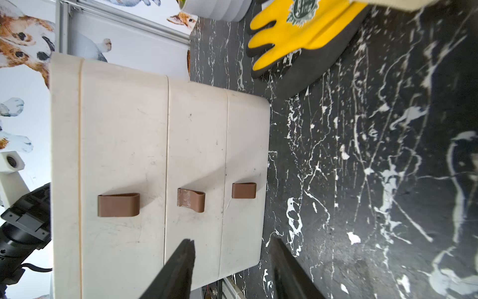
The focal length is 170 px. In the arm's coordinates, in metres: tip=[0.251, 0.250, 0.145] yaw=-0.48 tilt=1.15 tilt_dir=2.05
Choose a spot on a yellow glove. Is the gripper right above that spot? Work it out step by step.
Yellow glove: pixel (311, 22)
Going straight down, the gripper lands at: (356, 216)
Gap right in the picture ~ -0.017 m
Gap up in the picture ~ 0.183 m
Picture right, in the arm's axes = (cos(yaw), sin(yaw)) = (cos(-0.48), sin(-0.48)) = (0.887, -0.462)
Picture up, in the arm's axes = (-sin(yaw), cos(yaw)) = (0.462, 0.887)
Move = gap right * picture right + gap up * picture up = -0.017 * (0.887, -0.462) + 0.183 * (0.462, 0.887) = (0.069, 0.170) m
Goal = tip + move = (0.251, 0.250) + (0.069, 0.170) = (0.320, 0.420) m
Length of the move = sqrt(0.069**2 + 0.170**2) = 0.183 m
Lined up (within 0.02 m)? 0.183 >= 0.02, so no
